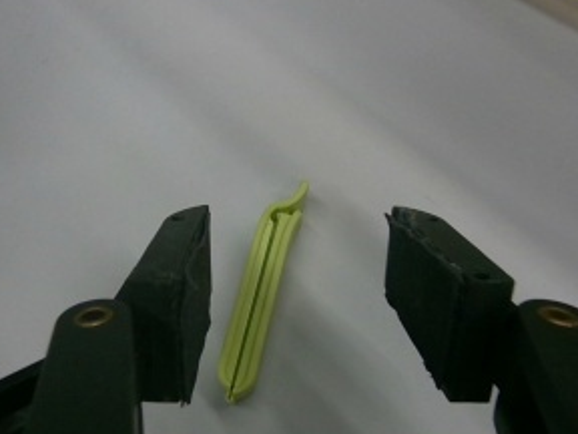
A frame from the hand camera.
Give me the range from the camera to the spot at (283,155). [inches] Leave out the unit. 6.2
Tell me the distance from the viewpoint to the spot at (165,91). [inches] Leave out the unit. 6.6
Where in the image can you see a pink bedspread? pink bedspread not found
